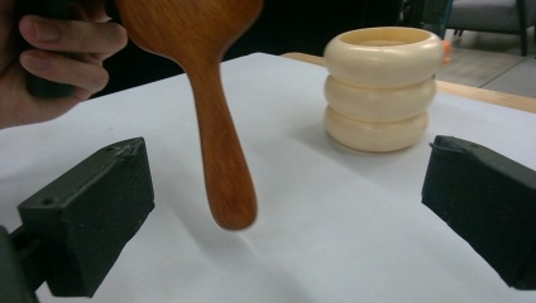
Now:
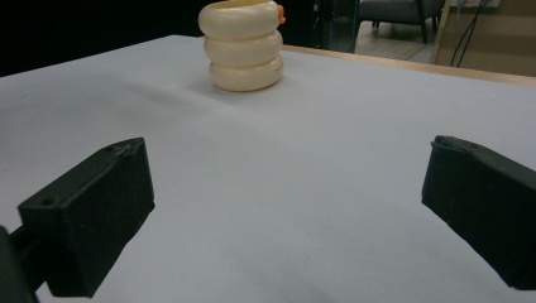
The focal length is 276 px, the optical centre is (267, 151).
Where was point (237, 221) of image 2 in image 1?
out of view
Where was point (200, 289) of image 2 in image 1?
out of view
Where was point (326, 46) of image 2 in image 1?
hidden
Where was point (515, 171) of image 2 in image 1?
on the gripper
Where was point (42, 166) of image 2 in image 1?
[132, 252]
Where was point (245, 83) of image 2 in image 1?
[379, 144]
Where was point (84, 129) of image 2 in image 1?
[176, 190]
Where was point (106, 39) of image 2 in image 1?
hidden
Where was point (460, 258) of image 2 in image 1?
out of view
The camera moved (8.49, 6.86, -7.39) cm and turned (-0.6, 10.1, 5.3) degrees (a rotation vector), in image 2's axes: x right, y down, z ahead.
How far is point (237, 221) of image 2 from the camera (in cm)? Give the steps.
Same point in image 1: out of view, so can't triangulate
Depth ≈ 18.3 cm
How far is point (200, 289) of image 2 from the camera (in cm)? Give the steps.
Same point in image 1: out of view, so can't triangulate
Depth ≈ 14.6 cm
